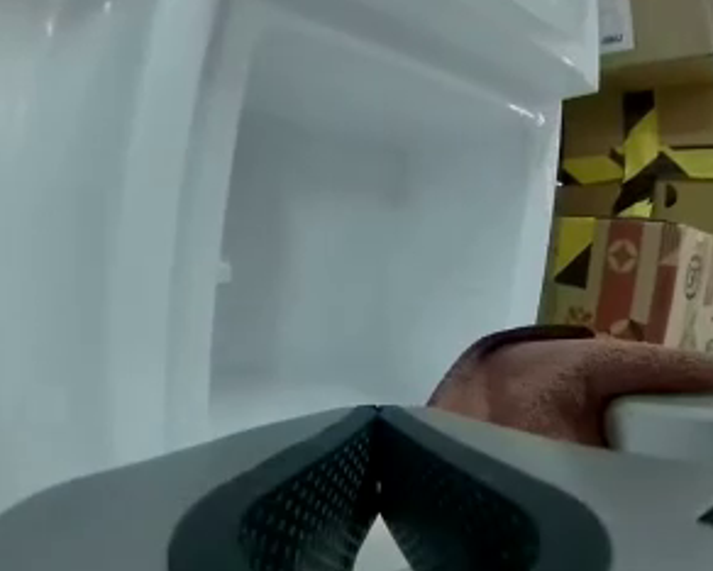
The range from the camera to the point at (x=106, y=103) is 12.5 cm.
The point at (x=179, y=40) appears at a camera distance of 13.0 cm.
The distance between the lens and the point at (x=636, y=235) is 33.6 cm.
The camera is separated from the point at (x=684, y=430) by 9.1 cm.
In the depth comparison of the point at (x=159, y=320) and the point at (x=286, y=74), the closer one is the point at (x=159, y=320).
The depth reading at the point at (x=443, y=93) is 23.0 cm.
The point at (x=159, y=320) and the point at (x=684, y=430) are 20.7 cm apart.
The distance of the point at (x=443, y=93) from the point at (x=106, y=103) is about 20.5 cm.
